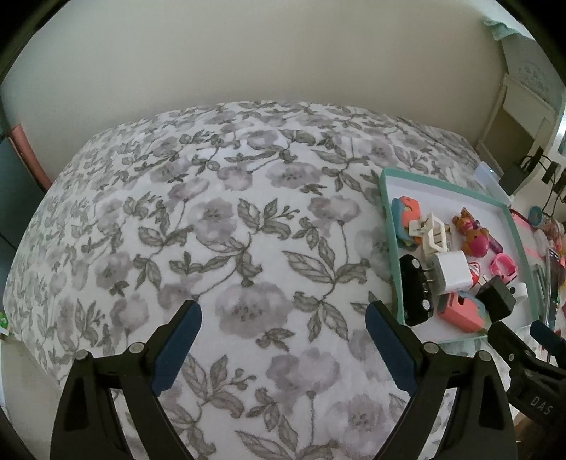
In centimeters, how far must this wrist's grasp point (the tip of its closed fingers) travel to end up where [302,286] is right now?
9.4

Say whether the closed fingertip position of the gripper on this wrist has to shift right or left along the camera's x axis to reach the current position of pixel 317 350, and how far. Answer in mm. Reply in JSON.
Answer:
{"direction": "right", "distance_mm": 33}

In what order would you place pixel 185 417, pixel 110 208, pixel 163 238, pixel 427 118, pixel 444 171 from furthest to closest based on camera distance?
pixel 427 118, pixel 444 171, pixel 110 208, pixel 163 238, pixel 185 417

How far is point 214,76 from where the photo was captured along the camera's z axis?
16.89 inches

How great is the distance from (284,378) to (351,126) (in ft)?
1.451

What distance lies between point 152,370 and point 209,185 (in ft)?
0.935

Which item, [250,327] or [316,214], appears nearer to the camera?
[250,327]

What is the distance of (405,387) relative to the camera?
0.060m

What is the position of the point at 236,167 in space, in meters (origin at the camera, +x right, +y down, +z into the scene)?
(-0.072, -0.119, 0.319)

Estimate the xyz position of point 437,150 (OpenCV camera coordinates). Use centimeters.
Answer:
(33.9, -20.2, 35.4)

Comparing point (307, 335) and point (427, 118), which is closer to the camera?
point (307, 335)

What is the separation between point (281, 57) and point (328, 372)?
1.997 feet

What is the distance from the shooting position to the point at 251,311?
20.9 centimetres

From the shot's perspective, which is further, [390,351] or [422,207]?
[422,207]

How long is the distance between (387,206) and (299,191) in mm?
119

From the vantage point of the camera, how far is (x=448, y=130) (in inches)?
17.35

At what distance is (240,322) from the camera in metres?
0.203

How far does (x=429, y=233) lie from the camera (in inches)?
8.09

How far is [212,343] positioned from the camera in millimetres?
191

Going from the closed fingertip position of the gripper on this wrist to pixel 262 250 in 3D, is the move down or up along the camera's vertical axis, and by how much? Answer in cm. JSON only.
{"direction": "up", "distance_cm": 2.7}

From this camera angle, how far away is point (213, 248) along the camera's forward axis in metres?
0.248

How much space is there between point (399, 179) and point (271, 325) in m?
0.265

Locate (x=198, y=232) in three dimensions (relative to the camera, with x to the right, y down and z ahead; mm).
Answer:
(-105, -14, 260)

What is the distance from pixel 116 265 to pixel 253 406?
0.248m

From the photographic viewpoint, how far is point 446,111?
1.307ft

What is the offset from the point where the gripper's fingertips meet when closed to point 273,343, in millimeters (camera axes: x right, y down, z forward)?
(-8, 60, 62)

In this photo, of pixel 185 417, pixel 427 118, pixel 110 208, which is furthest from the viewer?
pixel 427 118
